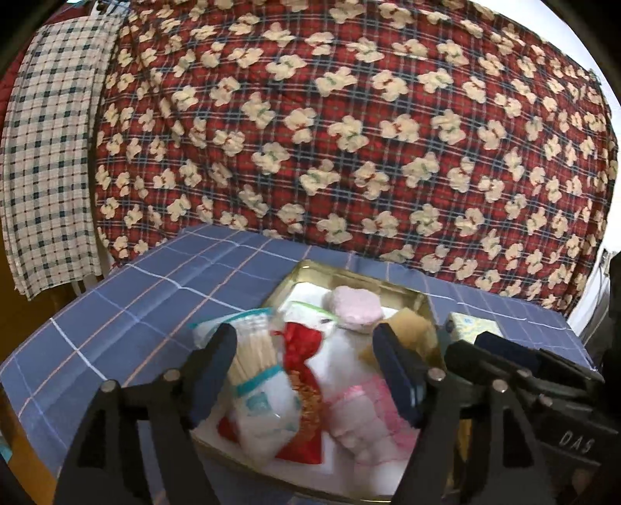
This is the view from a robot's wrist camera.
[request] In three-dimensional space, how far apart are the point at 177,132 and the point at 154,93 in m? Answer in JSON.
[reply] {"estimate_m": 0.168}
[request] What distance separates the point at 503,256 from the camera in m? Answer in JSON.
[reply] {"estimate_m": 0.444}
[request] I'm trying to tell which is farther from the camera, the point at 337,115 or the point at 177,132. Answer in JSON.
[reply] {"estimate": "point at 177,132"}
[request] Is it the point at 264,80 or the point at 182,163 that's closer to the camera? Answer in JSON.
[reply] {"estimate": "point at 264,80"}
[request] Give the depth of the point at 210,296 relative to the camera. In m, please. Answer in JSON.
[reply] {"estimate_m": 0.315}
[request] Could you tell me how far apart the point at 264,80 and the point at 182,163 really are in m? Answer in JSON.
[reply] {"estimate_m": 0.301}
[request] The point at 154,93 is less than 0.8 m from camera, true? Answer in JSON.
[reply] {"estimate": true}
